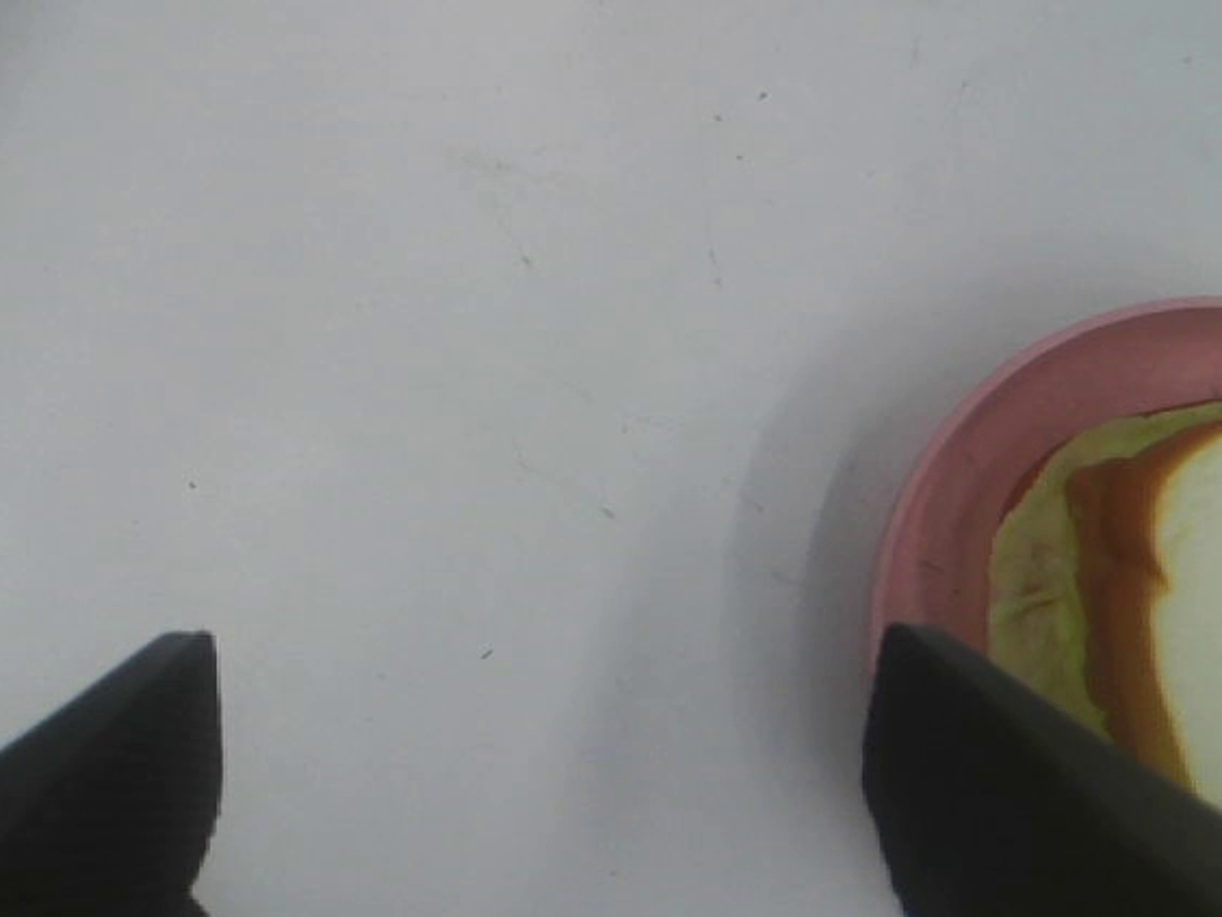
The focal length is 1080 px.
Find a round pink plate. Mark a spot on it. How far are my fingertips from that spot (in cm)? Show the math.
Where the fingertips would meet: pixel (547, 706), depth ≈ 12.0 cm
Round pink plate: pixel (947, 471), depth ≈ 31.1 cm
Ahead = object depth − fingertip depth = 31.1 − 12.0 = 19.1 cm
Right of the fingertips ≈ 11.5 cm
Down from the fingertips ≈ -1.8 cm
Total distance = √(ahead² + right² + down²) = √(19.1² + 11.5² + (-1.8)²) = 22.4 cm
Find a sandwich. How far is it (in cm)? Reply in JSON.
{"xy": [1153, 577], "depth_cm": 27.2}
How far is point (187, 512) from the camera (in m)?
0.320
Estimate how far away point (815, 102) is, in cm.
34.9
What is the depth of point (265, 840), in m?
0.304
